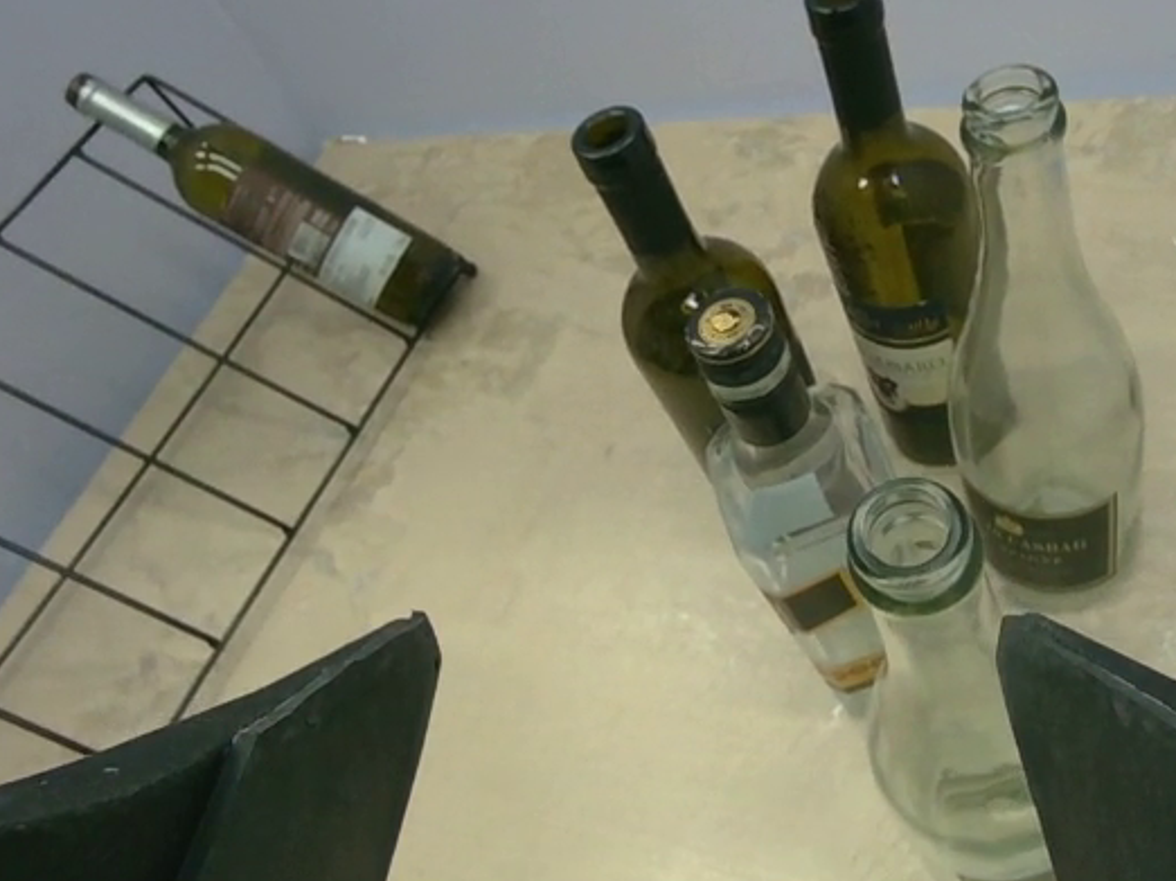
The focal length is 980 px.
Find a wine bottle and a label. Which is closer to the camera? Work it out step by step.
Wine bottle: pixel (1048, 413), depth ≈ 38.9 cm
Label: pixel (1048, 553), depth ≈ 44.7 cm
Compare the depths: 38.9 < 44.7
Answer: wine bottle
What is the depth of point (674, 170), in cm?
81.3
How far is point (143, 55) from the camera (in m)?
0.863
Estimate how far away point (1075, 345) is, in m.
0.372
